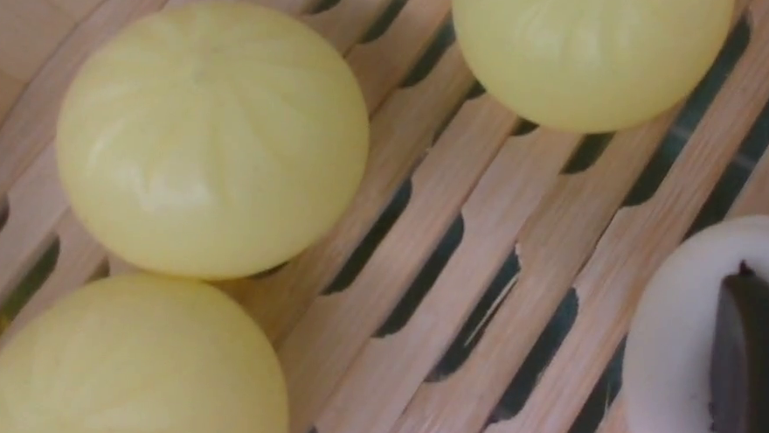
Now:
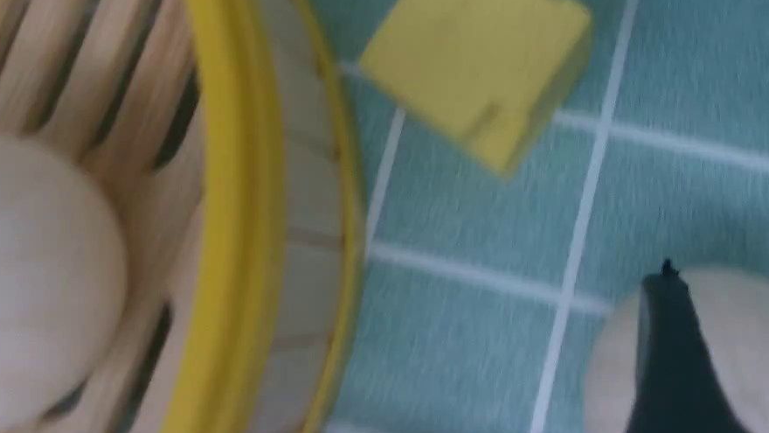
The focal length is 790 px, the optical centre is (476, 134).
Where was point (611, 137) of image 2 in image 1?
out of view
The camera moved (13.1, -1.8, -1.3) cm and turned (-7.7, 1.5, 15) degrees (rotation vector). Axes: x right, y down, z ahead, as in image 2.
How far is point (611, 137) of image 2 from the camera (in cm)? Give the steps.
Same point in image 1: out of view, so can't triangulate
Depth by eye ≈ 18.7 cm
